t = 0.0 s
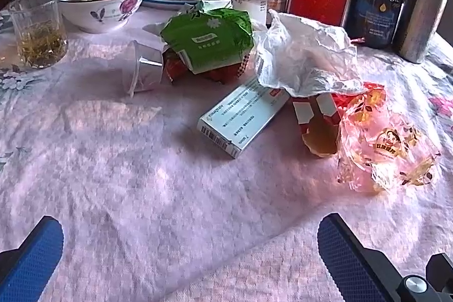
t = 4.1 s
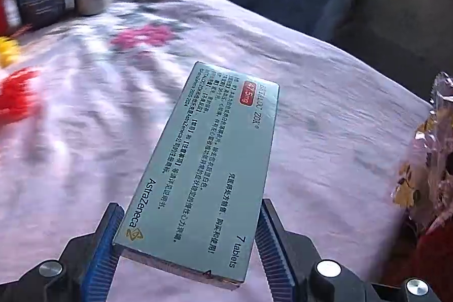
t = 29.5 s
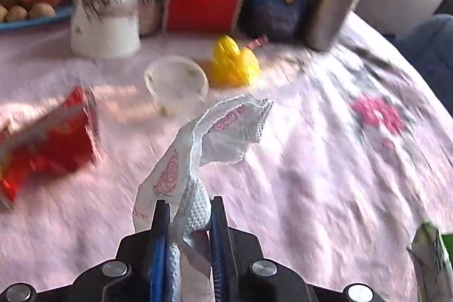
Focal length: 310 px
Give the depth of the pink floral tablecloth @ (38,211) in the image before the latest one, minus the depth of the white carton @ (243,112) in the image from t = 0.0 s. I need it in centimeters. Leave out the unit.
-6.5

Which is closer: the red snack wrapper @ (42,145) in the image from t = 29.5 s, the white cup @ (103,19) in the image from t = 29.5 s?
red snack wrapper

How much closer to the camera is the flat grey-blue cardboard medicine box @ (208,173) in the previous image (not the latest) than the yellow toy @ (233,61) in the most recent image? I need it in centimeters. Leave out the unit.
20.3

